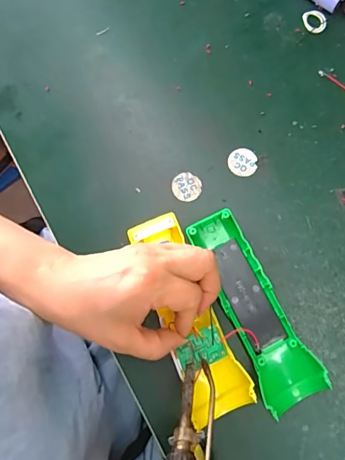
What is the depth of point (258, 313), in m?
0.320
